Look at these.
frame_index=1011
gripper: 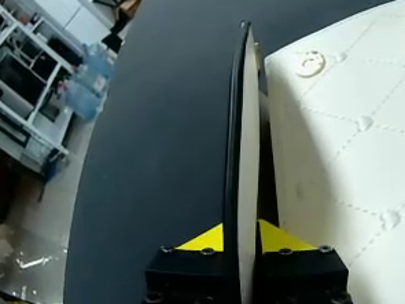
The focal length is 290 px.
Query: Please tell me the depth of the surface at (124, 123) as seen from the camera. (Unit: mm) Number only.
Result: 451
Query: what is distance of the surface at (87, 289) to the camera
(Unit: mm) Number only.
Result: 311
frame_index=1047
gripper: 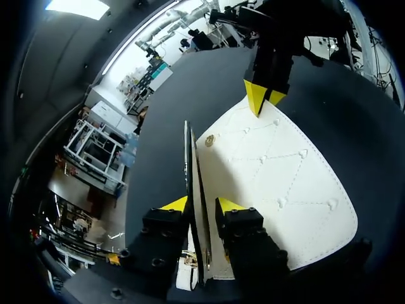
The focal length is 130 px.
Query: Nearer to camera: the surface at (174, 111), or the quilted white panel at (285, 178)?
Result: quilted white panel at (285, 178)
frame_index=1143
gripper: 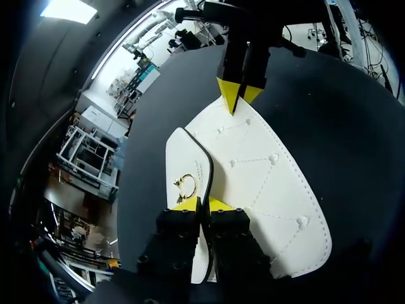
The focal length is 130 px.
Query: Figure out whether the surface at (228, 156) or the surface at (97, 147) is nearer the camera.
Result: surface at (228, 156)
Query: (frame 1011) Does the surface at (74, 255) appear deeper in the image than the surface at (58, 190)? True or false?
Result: False.
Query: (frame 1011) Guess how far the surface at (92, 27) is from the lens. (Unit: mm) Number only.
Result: 4261
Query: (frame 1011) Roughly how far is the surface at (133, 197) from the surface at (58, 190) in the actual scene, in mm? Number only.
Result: 3132
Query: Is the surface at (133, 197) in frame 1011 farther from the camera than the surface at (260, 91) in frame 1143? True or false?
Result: True.
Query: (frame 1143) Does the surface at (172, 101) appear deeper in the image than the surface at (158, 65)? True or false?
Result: False.
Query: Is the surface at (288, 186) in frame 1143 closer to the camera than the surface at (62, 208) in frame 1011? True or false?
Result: True.
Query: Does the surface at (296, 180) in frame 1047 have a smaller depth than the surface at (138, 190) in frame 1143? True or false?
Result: True.
